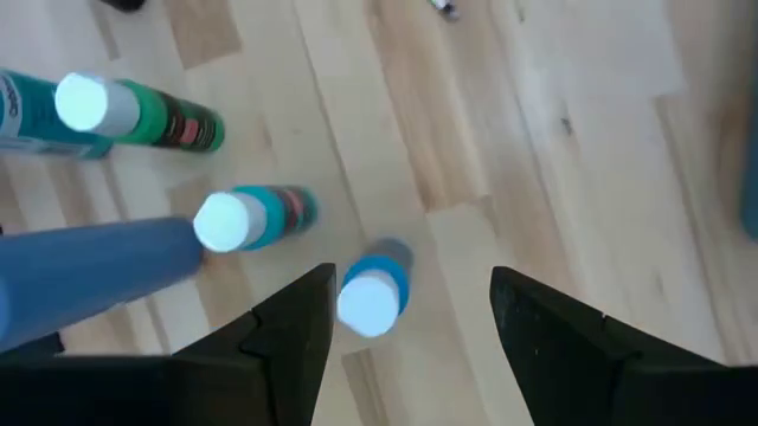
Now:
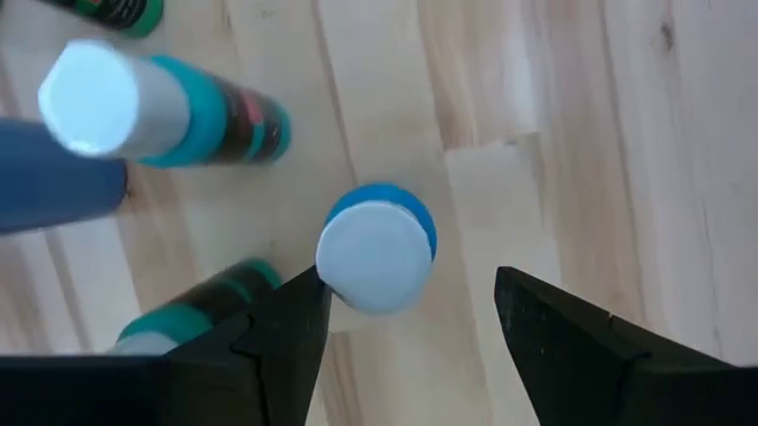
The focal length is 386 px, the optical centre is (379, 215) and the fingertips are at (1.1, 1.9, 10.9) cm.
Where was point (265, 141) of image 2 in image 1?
[304, 220]
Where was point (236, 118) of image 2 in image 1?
[290, 213]
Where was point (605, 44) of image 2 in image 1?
[526, 132]
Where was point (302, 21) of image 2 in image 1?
[320, 134]
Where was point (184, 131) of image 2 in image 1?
[264, 229]
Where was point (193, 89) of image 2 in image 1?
[267, 202]
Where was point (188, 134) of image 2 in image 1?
[266, 229]
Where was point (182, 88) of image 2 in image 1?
[262, 204]
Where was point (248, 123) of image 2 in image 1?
[295, 213]
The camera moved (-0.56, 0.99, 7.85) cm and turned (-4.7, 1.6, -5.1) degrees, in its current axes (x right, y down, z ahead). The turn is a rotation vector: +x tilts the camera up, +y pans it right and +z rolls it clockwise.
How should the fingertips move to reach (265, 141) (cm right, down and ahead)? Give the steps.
Match in image 1: (304, 220)
Lens distortion: small
Corrected for the turn = (304, 220) rotated by (4.7, -1.6, 5.1) degrees = (294, 181)
Shift in y = 181 - 141 = 40 px
Pixels from centre = 181 - 215 = -34 px
Depth = (focal length * move down - pixels from centre * move ahead) / shift = (386 * 0.99 - (-34) * 7.85) / 40 = (382.14 - (-266.9)) / 40 = 649.04 / 40 = 16.2 cm
Right of the camera = (x - centre x) * depth / focal length = (265 - 379) * 16.2 / 386 = -4.8 cm
Down from the camera = (y - centre y) * depth / focal length = (141 - 215) * 16.2 / 386 = -3.1 cm
Offset = (right, down, depth) - fingertips = (-4.8, -3.1, 16.2) - (1.1, 1.9, 10.9) = (-5.9, -5.0, 5.3) cm
Would the fingertips close on that exact spot? no
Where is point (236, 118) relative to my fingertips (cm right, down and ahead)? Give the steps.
Match in image 1: (290, 213)
Lens distortion: small
Corrected for the turn = (290, 213) rotated by (4.7, -1.6, 5.1) degrees = (280, 173)
Shift in y = 173 - 118 = 55 px
Pixels from centre = 173 - 215 = -42 px
Depth = (focal length * move down - pixels from centre * move ahead) / shift = (386 * 0.99 - (-42) * 7.85) / 55 = (382.14 - (-329.7)) / 55 = 711.84 / 55 = 12.9 cm
Right of the camera = (x - centre x) * depth / focal length = (236 - 379) * 12.9 / 386 = -4.8 cm
Down from the camera = (y - centre y) * depth / focal length = (118 - 215) * 12.9 / 386 = -3.2 cm
Offset = (right, down, depth) - fingertips = (-4.8, -3.2, 12.9) - (1.1, 1.9, 10.9) = (-5.9, -5.1, 2.0) cm
Would the fingertips close on that exact spot? no
